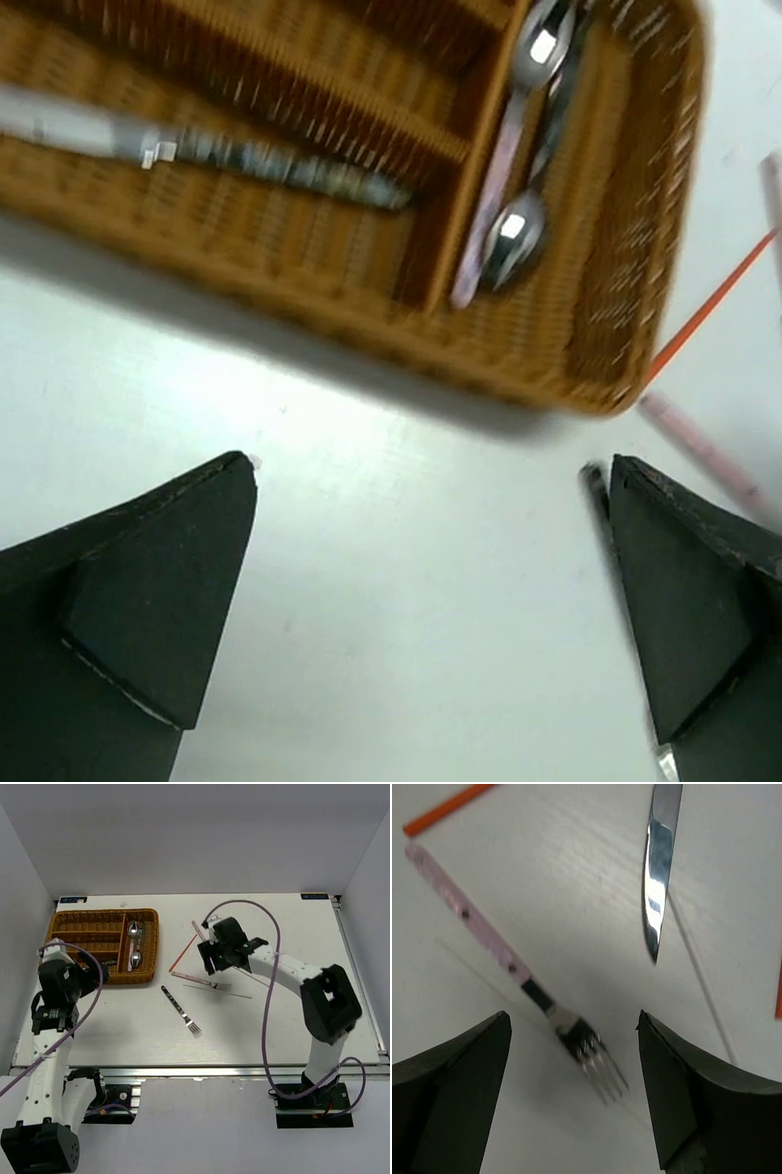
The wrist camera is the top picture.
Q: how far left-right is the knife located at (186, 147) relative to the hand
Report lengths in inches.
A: Approximately 4.8 inches to the left.
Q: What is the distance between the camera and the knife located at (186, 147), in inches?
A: Looks like 11.7 inches.
